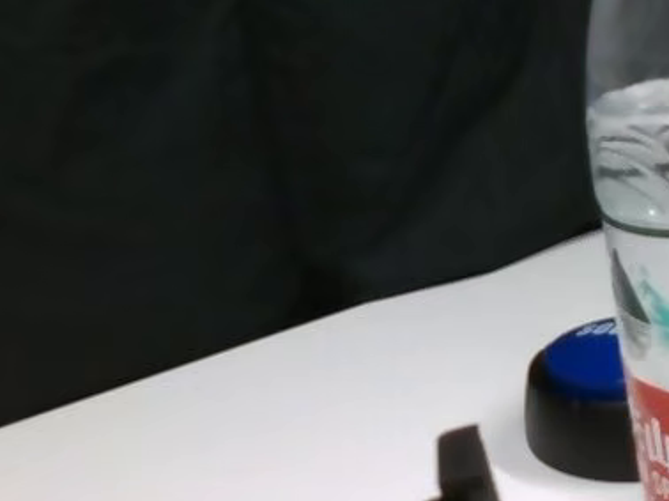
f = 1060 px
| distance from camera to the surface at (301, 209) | 24.2 inches |
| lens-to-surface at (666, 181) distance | 8.8 inches |
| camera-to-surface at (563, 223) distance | 25.5 inches |
